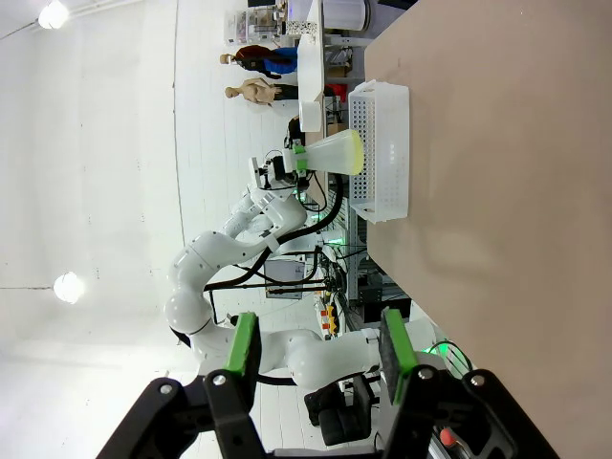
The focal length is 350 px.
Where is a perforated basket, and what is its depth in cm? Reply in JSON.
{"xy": [379, 105], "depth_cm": 61.4}
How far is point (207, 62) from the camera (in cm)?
380.2
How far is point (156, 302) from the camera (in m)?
4.36
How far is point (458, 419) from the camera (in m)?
0.10
